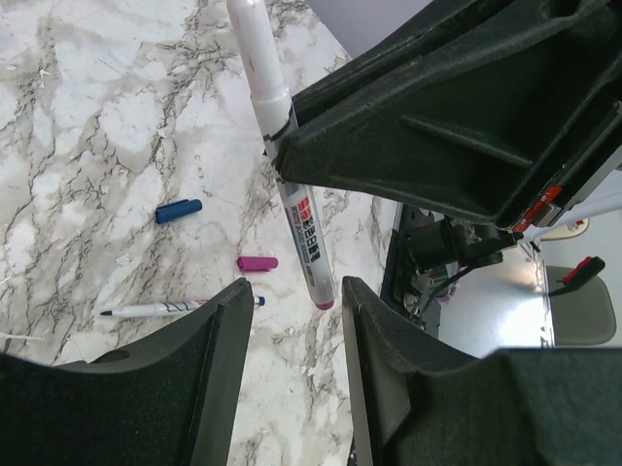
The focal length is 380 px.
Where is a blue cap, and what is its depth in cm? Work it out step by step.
Pixel: (179, 212)
Edges: (155, 217), (201, 202)
Apparent size = √((201 - 155)² + (217 - 202)²) = 48 px
True size ≈ 4.1 cm
Distance from the camera = focal length × true size / apparent size = 380 × 4.1 / 48 = 32.5 cm
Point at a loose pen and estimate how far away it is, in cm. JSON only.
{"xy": [165, 309], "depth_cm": 28.2}
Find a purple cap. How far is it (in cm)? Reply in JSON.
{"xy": [258, 263], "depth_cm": 35.4}
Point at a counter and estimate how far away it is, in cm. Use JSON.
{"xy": [78, 116], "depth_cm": 28.9}
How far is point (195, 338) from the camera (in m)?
0.09
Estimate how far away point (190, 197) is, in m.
0.34
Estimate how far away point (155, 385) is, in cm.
5.9
